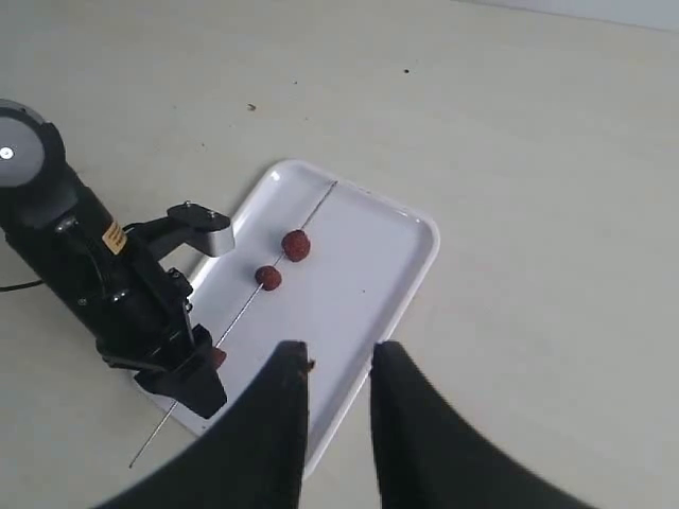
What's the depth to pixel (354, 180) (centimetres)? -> ~52.7 cm
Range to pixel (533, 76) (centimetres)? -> ~53.9 cm
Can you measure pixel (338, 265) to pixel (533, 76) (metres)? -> ~0.280 m
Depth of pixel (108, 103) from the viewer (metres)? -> ~0.648 m
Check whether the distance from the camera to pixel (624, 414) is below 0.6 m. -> yes
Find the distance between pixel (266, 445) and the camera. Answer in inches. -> ~3.0 in
